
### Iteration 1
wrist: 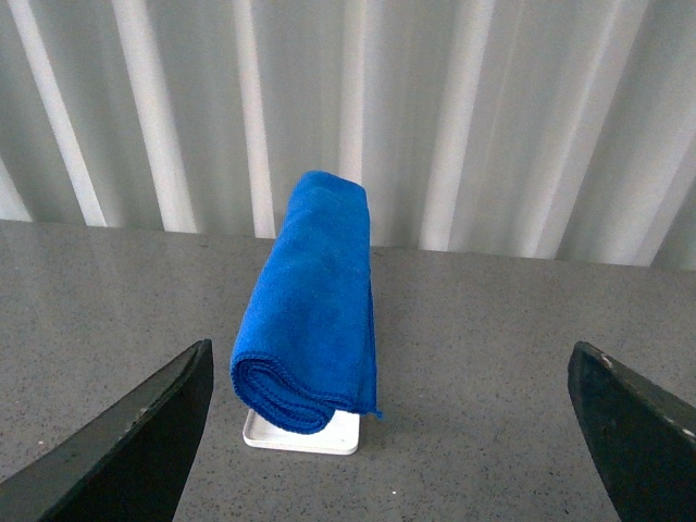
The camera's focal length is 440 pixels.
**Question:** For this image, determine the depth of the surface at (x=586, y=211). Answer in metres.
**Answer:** 0.696 m


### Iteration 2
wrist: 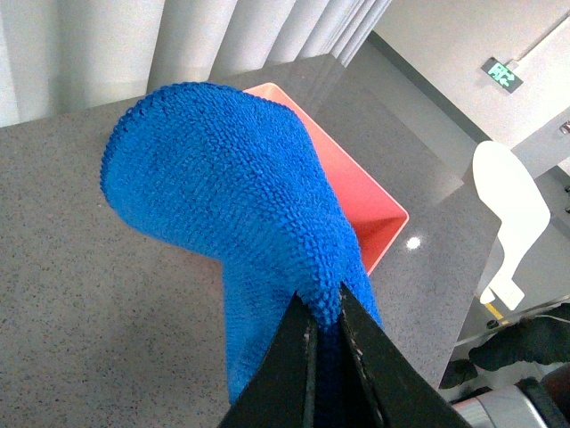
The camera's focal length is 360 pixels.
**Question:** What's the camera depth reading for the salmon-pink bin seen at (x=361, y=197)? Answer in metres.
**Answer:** 0.587 m

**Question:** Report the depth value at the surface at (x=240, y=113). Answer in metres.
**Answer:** 0.123 m

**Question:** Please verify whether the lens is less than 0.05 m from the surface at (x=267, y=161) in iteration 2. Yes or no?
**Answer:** no

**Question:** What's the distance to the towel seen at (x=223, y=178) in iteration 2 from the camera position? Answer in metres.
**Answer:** 0.108 m

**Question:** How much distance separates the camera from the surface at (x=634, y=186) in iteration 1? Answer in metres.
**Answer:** 0.653 m

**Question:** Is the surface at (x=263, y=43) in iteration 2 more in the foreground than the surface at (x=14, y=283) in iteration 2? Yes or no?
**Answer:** no

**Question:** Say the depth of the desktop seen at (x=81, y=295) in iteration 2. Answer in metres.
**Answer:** 0.388 m

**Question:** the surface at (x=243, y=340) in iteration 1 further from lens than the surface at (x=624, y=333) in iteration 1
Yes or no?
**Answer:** no

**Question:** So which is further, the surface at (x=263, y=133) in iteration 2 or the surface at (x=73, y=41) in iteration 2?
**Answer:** the surface at (x=73, y=41) in iteration 2

